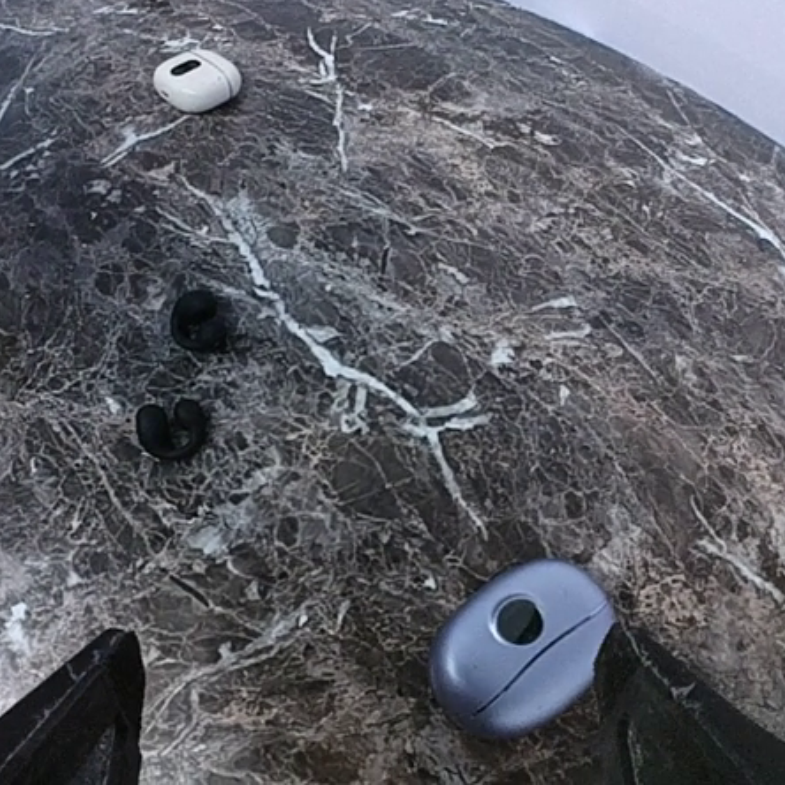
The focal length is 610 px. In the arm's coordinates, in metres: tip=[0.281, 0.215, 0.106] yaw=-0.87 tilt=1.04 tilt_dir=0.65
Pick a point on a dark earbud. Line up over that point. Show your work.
Dark earbud: pixel (156, 432)
Spot straight below the gripper: (347, 694)
Error right in the picture ≈ -0.071 m
Error up in the picture ≈ 0.087 m
Picture right, in the arm's axes = (cos(yaw), sin(yaw)) = (cos(-0.87), sin(-0.87)) = (0.645, -0.764)
Picture up, in the arm's axes = (-sin(yaw), cos(yaw)) = (0.764, 0.645)
Move = error right × picture right + error up × picture up = -0.071 × (0.645, -0.764) + 0.087 × (0.764, 0.645) = (0.021, 0.110) m
New position = tip + move = (0.281, 0.215) + (0.021, 0.110) = (0.302, 0.325) m
Distance to move = √(0.021² + 0.110²) = 0.112 m
Lined up before moving (within 0.02 m)? 0.112 ≥ 0.02, so no
